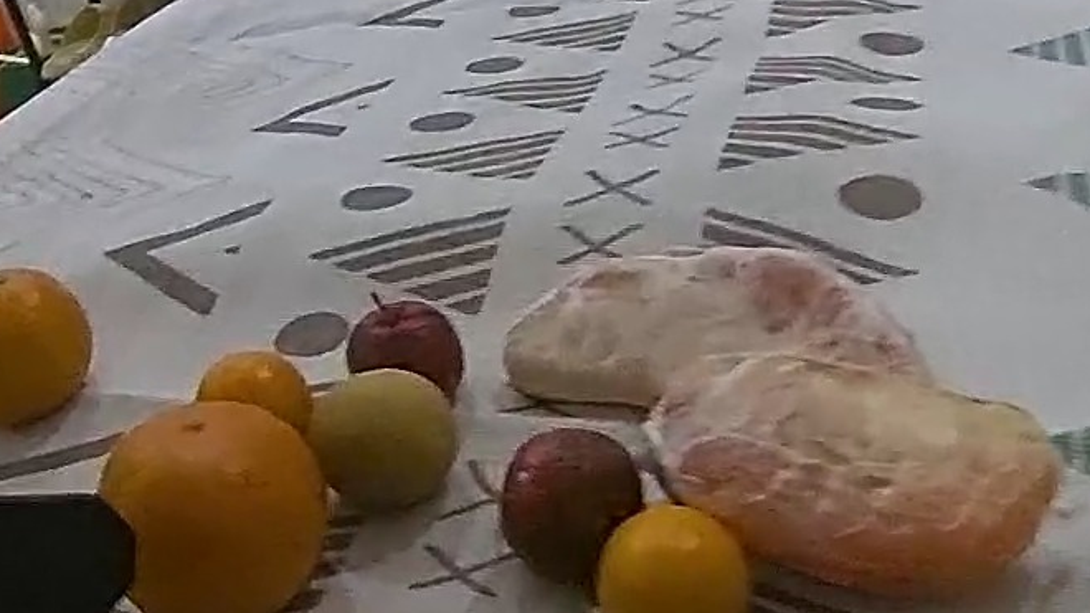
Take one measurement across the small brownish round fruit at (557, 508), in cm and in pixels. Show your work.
True size ~ 2.5 cm
Opposite edges: (522, 559), (608, 436)
Size in the image = sqrt((608 - 522)**2 + (559 - 436)**2) = 150 px
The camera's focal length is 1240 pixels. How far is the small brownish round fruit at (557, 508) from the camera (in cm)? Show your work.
Distance = focal length * true size / size in the image = 1240 * 2.5 / 150 = 20.7 cm
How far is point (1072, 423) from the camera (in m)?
0.199
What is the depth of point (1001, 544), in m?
0.171
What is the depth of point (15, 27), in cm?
209.5
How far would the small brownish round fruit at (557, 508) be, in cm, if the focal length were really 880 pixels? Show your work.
Distance = focal length * true size / size in the image = 880 * 2.5 / 150 = 14.7 cm
